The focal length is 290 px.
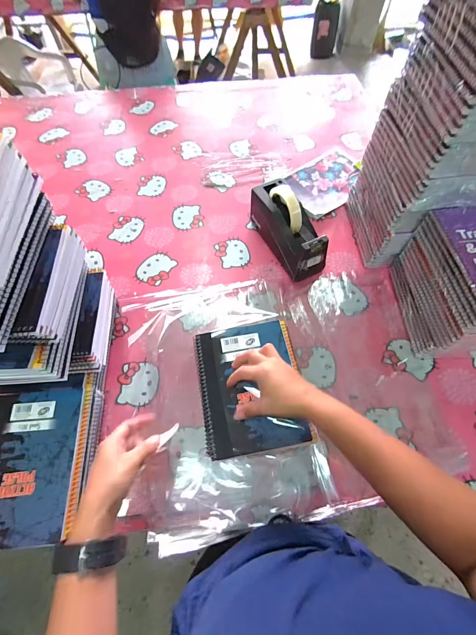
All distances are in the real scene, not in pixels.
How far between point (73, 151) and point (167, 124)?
28.2 centimetres

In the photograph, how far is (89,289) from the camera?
0.490 metres

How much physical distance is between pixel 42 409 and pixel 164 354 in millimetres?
200

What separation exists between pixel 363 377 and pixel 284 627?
1.305 feet

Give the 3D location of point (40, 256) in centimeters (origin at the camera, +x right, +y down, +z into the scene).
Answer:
(-24.7, -7.7, 36.8)

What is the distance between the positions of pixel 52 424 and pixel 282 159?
0.799 m

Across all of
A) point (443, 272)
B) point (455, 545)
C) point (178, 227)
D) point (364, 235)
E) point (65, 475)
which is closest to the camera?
point (455, 545)

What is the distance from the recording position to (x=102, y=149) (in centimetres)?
82.3

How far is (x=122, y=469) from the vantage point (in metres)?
0.341

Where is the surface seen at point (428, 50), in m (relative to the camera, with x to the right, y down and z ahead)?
(0.258, -0.362, 0.398)

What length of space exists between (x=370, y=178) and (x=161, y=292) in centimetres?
47.0

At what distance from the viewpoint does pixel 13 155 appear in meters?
0.308

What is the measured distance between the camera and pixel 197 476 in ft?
1.493

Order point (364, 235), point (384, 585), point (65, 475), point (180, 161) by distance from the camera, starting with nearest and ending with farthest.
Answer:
point (384, 585) → point (65, 475) → point (364, 235) → point (180, 161)

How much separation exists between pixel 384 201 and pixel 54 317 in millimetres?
560

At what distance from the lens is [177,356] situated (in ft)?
1.770

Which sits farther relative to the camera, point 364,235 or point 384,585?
point 364,235

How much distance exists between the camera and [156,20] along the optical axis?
124.3 centimetres

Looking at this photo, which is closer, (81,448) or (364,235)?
(81,448)

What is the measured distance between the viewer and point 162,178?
766 millimetres

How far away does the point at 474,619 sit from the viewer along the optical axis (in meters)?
0.192

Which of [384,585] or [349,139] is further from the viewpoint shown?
[349,139]

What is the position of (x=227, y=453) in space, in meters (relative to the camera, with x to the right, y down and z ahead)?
(-0.015, 0.192, 0.414)
